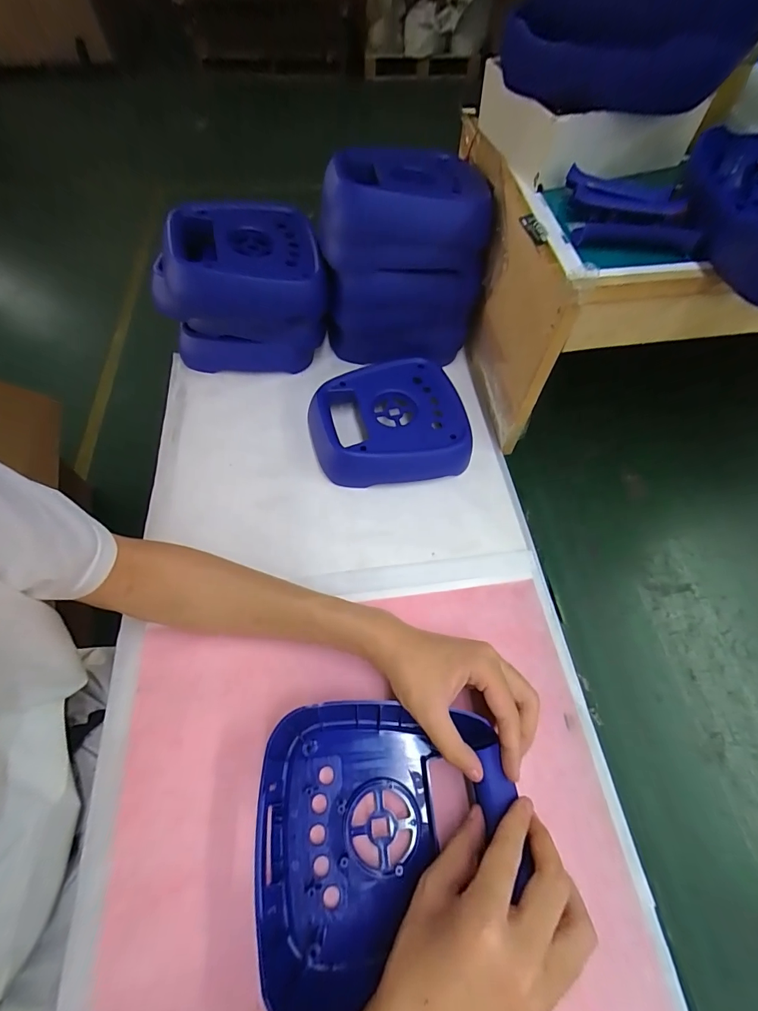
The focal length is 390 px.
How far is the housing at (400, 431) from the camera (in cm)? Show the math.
Edges: (307, 423), (470, 424)
True size ≈ 18.7 cm
Size in the image = √((470 - 307)² + (424 - 423)²) = 163 px
Depth = focal length · true size / size in the image = 390 · 18.7 / 163 = 44.7 cm
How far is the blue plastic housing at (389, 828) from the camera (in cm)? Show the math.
Edges: (358, 701), (358, 1010)
True size ≈ 21.9 cm
Size in the image = 1010 - 701 = 309 px
Depth = focal length · true size / size in the image = 390 · 21.9 / 309 = 27.6 cm
